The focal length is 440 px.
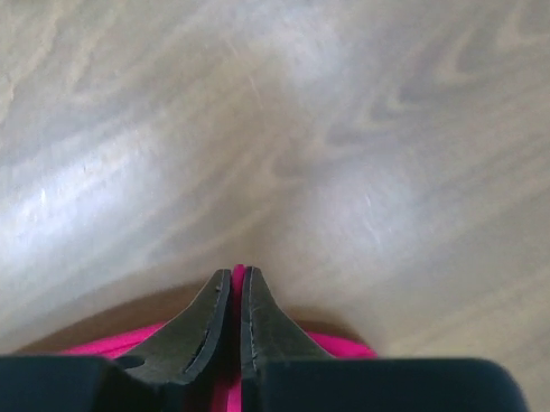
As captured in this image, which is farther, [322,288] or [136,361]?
[322,288]

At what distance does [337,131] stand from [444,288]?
0.077 meters

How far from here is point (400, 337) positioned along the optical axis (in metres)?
0.182

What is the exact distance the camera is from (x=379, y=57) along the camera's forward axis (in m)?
0.154

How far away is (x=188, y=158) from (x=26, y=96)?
0.059m

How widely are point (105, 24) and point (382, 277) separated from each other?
0.134 m

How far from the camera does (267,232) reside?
0.545 ft

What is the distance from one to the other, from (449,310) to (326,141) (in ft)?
0.283

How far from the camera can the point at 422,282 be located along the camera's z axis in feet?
0.579

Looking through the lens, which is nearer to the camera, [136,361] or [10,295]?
[136,361]

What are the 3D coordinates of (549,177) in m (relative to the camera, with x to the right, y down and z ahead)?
(0.102, -0.011, 0.169)

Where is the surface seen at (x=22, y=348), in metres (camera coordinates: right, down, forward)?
(-0.101, 0.057, 0.170)

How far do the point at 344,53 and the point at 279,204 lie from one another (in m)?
0.057

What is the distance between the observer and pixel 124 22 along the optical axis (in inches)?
5.69

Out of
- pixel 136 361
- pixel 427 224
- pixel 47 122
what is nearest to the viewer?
pixel 136 361

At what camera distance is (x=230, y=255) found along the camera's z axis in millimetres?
167

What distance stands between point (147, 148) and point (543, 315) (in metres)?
0.171

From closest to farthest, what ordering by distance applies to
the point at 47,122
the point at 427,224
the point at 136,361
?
the point at 136,361 < the point at 47,122 < the point at 427,224

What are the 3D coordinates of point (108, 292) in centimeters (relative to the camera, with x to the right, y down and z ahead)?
(-6.5, 3.4, 16.7)

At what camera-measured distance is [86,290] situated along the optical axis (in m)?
0.166

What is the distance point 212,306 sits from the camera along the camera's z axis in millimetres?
105

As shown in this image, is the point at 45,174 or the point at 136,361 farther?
the point at 45,174

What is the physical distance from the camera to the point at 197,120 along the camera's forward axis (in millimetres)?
154
